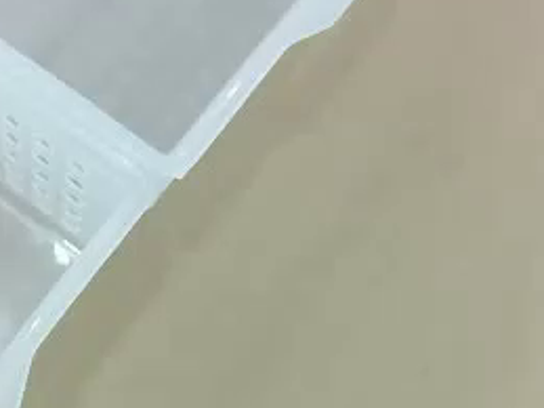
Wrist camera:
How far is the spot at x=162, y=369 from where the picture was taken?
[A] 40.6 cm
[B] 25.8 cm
B
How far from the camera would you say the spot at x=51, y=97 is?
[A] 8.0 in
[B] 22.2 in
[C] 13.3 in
A
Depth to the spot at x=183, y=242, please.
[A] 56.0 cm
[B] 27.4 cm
B
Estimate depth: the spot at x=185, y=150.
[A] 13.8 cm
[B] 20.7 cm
B
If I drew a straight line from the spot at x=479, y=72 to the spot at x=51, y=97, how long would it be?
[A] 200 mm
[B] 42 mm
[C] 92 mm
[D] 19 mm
A
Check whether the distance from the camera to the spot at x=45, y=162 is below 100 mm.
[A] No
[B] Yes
A
